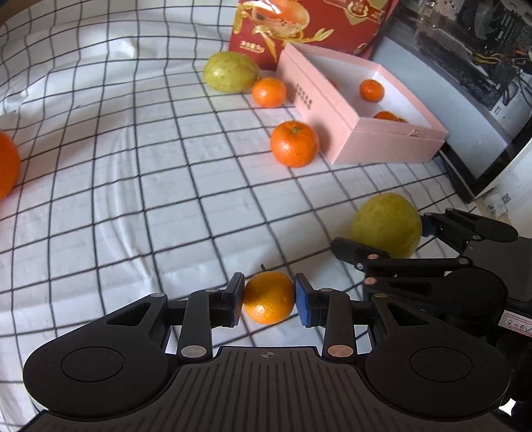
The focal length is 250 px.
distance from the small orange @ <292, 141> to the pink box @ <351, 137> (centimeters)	6
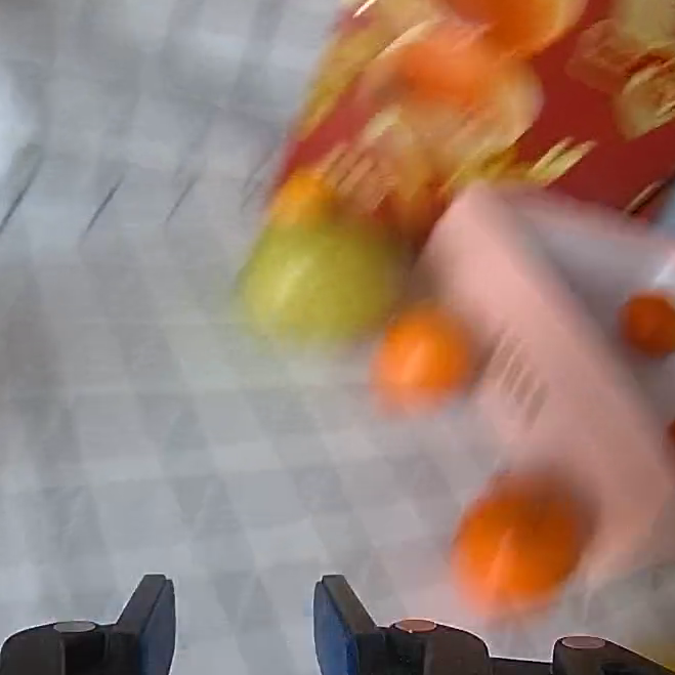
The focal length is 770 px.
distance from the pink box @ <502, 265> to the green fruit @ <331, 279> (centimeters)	9
